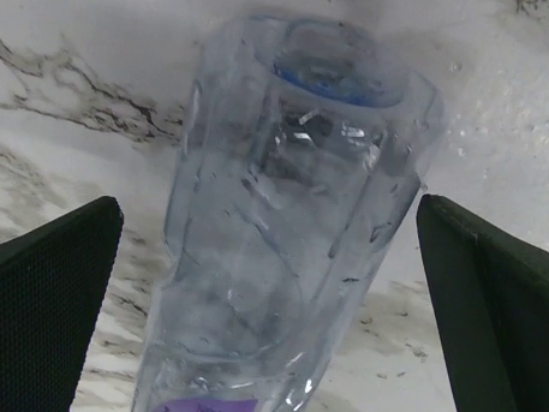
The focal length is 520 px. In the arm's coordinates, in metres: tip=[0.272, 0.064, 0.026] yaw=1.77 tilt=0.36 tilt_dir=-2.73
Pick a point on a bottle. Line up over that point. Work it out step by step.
Bottle: pixel (311, 129)
Going straight down, the gripper lands at: (269, 195)
Error right in the image ≈ 0.012 m
Error up in the image ≈ 0.023 m
Image right, in the arm's axes = (cos(yaw), sin(yaw)) = (cos(1.77), sin(1.77)) = (-0.198, 0.980)
Image up, in the arm's axes = (-sin(yaw), cos(yaw)) = (-0.980, -0.198)
Move = error right × image right + error up × image up = 0.012 × (-0.198, 0.980) + 0.023 × (-0.980, -0.198) = (-0.025, 0.007) m
Goal = tip + move = (0.272, 0.064) + (-0.025, 0.007) = (0.247, 0.071) m
Distance to move = √((-0.025)² + 0.007²) = 0.026 m
Lined up before moving (within 0.02 m)? 0.026 ≥ 0.02, so no
